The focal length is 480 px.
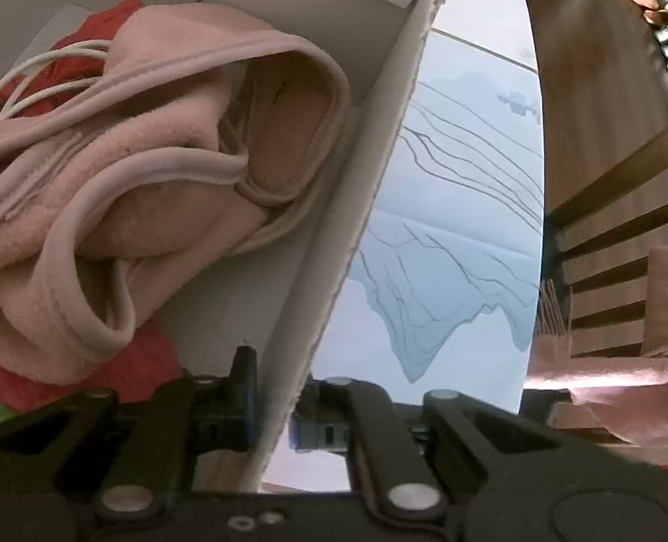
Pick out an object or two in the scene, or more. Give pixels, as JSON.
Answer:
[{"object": "white cord", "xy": [60, 54]}, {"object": "pink fleece garment", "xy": [101, 204]}, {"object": "box", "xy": [354, 180]}]

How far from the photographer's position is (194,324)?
19.1cm

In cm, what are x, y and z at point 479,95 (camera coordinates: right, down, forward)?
(9.1, -10.5, 27.7)

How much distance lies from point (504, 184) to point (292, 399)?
0.207 m

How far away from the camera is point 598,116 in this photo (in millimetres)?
1496

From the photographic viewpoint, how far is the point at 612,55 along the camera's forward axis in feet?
5.456

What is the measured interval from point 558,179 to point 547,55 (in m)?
0.555

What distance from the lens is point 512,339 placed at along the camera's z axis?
0.782 feet

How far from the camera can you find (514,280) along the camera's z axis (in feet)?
0.813

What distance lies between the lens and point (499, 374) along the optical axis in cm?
23.1

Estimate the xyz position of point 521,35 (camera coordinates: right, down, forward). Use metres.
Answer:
(0.139, -0.164, 0.304)

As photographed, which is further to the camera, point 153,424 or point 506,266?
point 506,266

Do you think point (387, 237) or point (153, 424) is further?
point (387, 237)

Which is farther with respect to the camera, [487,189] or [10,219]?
[487,189]

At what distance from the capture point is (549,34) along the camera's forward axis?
5.233 feet

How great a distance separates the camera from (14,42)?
19.1cm

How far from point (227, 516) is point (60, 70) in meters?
0.182

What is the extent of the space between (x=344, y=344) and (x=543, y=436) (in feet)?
0.468
